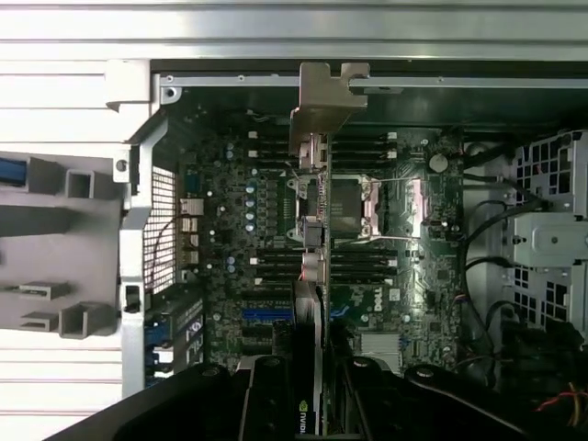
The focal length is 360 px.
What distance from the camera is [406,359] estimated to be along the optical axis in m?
0.400

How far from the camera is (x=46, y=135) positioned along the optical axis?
42.2 cm

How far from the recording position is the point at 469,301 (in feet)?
1.269

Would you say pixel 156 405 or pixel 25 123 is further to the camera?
pixel 25 123

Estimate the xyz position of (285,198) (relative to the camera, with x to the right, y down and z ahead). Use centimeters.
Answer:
(-0.9, -2.8, 39.9)

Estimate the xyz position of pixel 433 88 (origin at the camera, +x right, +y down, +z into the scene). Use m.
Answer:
(0.099, -0.096, 0.254)

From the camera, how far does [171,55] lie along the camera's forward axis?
0.418 meters

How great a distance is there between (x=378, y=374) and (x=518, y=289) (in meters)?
0.374

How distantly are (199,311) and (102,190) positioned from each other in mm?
171

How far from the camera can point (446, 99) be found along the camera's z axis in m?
0.283

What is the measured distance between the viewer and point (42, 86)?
0.422 m

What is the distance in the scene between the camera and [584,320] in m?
0.319

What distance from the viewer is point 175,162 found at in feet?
1.152

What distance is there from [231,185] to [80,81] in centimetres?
22.1

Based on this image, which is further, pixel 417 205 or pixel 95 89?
pixel 95 89

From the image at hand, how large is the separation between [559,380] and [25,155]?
1.868 ft

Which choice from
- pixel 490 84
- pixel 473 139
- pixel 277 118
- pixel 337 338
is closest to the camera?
pixel 337 338

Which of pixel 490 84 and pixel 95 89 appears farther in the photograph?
pixel 95 89

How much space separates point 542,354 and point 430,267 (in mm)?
126

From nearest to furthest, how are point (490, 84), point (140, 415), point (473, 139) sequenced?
point (140, 415) → point (490, 84) → point (473, 139)

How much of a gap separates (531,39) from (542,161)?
0.153 m

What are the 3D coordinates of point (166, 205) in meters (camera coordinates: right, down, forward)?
(-0.118, -0.018, 0.336)

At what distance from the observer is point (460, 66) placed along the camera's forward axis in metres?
0.246
